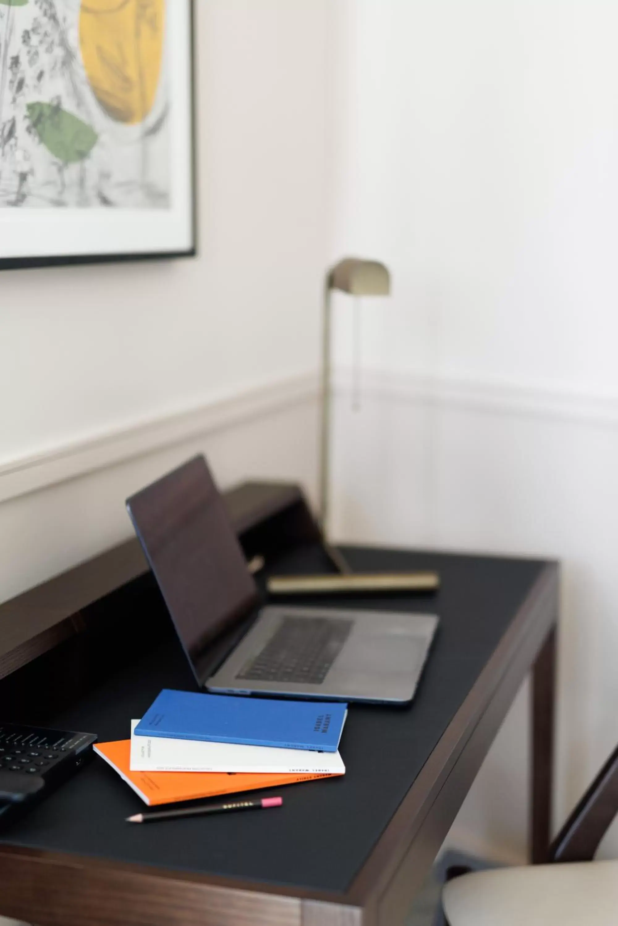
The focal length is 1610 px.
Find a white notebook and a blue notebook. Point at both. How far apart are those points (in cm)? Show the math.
White notebook: pixel (225, 757), depth ≈ 144.4 cm
Blue notebook: pixel (245, 721), depth ≈ 150.4 cm
Difference across the image ≈ 2.7 cm
Depth difference = 150.4 - 144.4 = 6.0 cm
Total distance = √(difference across the image² + depth difference²) = √(2.7² + 6.0²) = 6.6 cm
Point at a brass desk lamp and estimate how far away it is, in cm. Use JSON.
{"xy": [345, 582], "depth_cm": 192.5}
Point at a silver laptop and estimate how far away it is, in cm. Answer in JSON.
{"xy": [272, 631], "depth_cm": 175.3}
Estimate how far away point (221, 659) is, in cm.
167.5
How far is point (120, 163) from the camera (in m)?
1.784
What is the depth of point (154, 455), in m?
1.956
